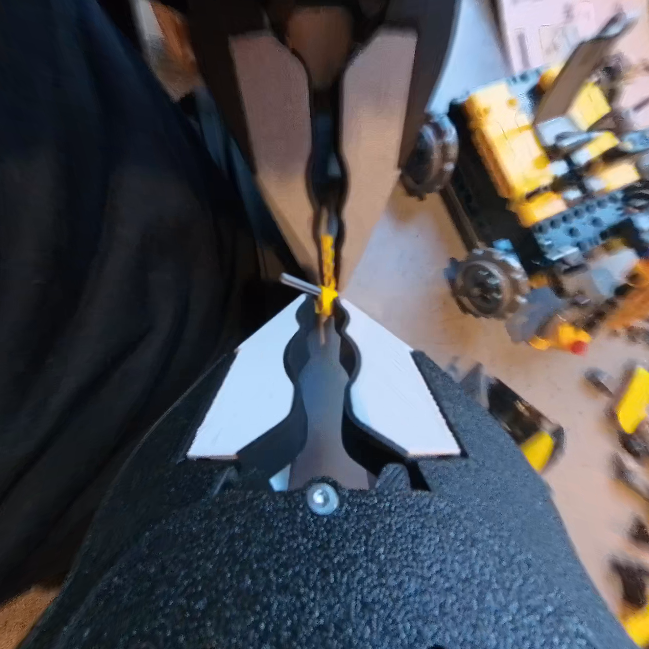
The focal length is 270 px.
Between pixel <5, 475> and pixel <610, 457>, the object deeper in the scene is pixel <610, 457>.
From the camera's viewpoint, the closer of pixel <485, 133> and pixel <550, 412> is pixel <485, 133>.
The depth at pixel <0, 592> is 12 centimeters.
The estimated depth of pixel <157, 232> from the camera is 12 centimeters.
From the viewpoint of this photo, pixel <210, 234> is 15 centimeters away.
The Euclidean distance from pixel <550, 412> to pixel <610, 457> measures 5 centimeters.
